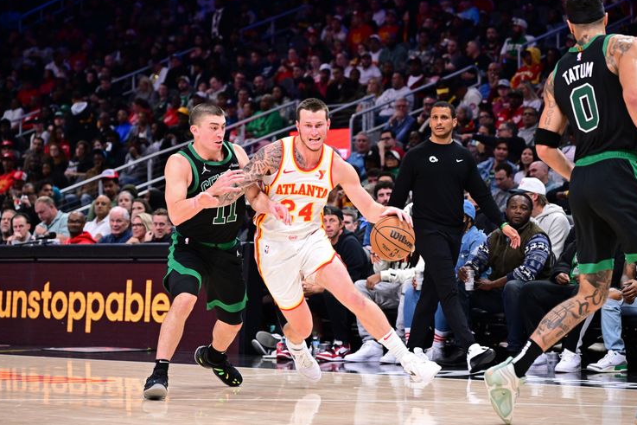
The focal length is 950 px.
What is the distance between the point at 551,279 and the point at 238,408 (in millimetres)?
3941

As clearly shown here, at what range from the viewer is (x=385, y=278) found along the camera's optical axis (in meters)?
9.38

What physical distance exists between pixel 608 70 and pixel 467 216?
15.3ft

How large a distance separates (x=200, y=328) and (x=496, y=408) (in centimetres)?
569

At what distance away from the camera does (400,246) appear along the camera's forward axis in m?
6.76

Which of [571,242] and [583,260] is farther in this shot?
[571,242]

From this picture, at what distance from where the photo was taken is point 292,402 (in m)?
5.86

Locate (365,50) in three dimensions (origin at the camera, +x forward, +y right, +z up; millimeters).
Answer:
(16708, 818, 2834)

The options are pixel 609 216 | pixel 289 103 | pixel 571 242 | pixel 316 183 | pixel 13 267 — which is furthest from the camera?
pixel 289 103

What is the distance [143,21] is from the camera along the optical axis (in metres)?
21.8

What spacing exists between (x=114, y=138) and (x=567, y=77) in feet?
45.0

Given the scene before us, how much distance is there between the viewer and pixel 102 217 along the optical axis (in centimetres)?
1311

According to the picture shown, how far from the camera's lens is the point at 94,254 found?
10748 millimetres

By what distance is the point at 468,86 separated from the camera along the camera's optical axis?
47.1ft

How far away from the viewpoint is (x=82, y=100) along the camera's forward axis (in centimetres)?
1970

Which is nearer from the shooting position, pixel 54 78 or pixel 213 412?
pixel 213 412

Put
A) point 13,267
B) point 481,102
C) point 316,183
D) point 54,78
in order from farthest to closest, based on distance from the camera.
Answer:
point 54,78, point 481,102, point 13,267, point 316,183

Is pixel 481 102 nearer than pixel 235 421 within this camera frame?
No

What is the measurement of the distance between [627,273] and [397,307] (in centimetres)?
236

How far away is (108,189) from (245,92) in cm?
367

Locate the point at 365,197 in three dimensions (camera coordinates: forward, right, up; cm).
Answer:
(664, 33, 10)

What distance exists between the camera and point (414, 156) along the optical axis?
26.7 ft

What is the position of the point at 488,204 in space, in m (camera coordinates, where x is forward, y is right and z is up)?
(8.09, 1.45, 0.07)
